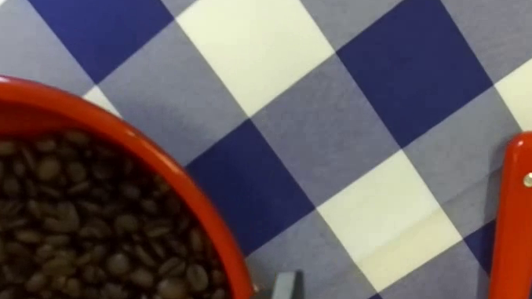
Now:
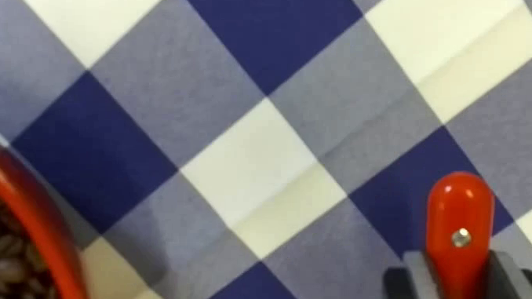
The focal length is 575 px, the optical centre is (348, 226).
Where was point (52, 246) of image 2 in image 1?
[237, 267]
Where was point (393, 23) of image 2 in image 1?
[519, 93]
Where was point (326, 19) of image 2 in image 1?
[459, 85]
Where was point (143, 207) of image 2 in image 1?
[280, 238]
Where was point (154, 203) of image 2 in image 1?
[291, 236]
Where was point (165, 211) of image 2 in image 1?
[299, 244]
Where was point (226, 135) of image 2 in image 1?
[361, 180]
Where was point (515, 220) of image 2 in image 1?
out of view
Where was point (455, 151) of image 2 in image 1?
out of view
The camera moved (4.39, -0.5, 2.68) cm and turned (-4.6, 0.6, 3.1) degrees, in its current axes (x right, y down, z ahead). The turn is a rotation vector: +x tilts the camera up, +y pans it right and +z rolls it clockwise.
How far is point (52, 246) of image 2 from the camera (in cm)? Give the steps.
Match in image 1: (237, 267)
Lens distortion: small
Without the rotation = (237, 267) rotated by (4.6, -0.6, -3.1) degrees = (232, 227)
Disparity in x = 232 - 52 = 180 px
Pixels from centre = 232 - 348 = -116 px
Depth = (focal length × move right - pixels from centre × move ahead) / disparity = (575 × 4.39 - (-116) × 2.68) / 180 = (2524.25 - (-310.88)) / 180 = 2835.13 / 180 = 15.8 cm
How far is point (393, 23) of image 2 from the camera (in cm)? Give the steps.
Match in image 1: (519, 93)
Lens distortion: small
Without the rotation = (519, 93) rotated by (4.6, -0.6, -3.1) degrees = (507, 35)
Disparity in x = 507 - 393 = 114 px
Pixels from centre = 507 - 348 = 159 px
Depth = (focal length × move right - pixels from centre × move ahead) / disparity = (575 × 4.39 - 159 × 2.68) / 114 = (2524.25 - 426.12) / 114 = 2098.13 / 114 = 18.4 cm
